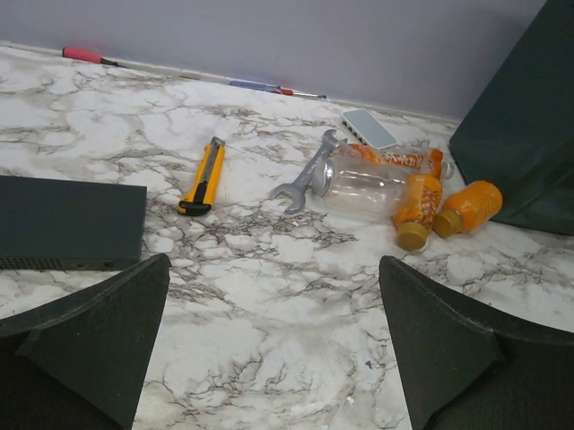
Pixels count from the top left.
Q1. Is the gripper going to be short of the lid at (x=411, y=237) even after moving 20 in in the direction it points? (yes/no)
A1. no

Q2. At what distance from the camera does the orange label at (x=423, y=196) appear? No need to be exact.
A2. ~20 in

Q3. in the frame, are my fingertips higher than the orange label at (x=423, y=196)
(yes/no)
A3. no

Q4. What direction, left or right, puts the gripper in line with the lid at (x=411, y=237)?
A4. right

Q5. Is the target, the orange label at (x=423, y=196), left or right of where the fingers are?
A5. right

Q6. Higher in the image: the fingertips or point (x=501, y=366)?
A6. the fingertips

